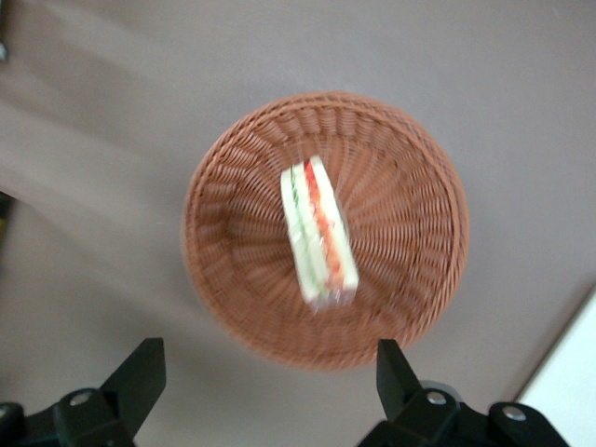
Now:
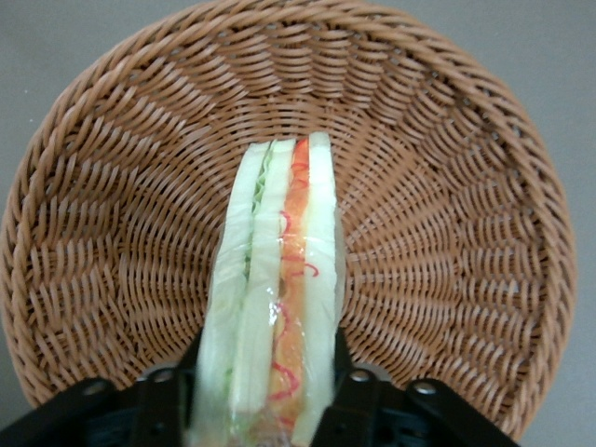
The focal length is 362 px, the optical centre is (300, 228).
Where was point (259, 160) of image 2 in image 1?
[289, 180]
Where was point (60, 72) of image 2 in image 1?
[175, 163]
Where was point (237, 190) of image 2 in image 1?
[285, 198]
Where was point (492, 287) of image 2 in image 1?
[429, 207]
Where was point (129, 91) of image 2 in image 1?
[219, 167]
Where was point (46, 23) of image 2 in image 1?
[162, 141]
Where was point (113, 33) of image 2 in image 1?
[195, 135]
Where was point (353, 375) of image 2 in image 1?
on the gripper
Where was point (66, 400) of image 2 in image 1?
on the gripper
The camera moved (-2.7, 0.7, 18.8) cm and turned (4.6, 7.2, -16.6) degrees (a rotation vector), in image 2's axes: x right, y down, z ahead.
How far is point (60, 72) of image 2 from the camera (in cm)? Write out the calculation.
In image 1: (175, 163)
Lens distortion: small
Corrected for the turn = (175, 163) rotated by (-4.6, -7.2, 16.6) degrees = (146, 149)
Disparity in x = 146 - 60 = 86 px
Pixels from centre = 146 - 300 = -154 px
Depth = (focal length × move right - pixels from centre × move ahead) / disparity = (362 × (-2.7) - (-154) × 18.8) / 86 = (-977.4 - (-2895.2)) / 86 = 1917.8 / 86 = 22.3 cm
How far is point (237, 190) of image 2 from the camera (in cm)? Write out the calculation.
In image 1: (285, 198)
Lens distortion: small
Corrected for the turn = (285, 198) rotated by (-4.6, -7.2, 16.6) degrees = (245, 217)
Disparity in y = 217 - 190 = 27 px
Pixels from centre = 217 - 228 = -11 px
Depth = (focal length × move down - pixels from centre × move ahead) / disparity = (362 × 0.7 - (-11) × 18.8) / 27 = (253.4 - (-206.8)) / 27 = 460.2 / 27 = 17.0 cm
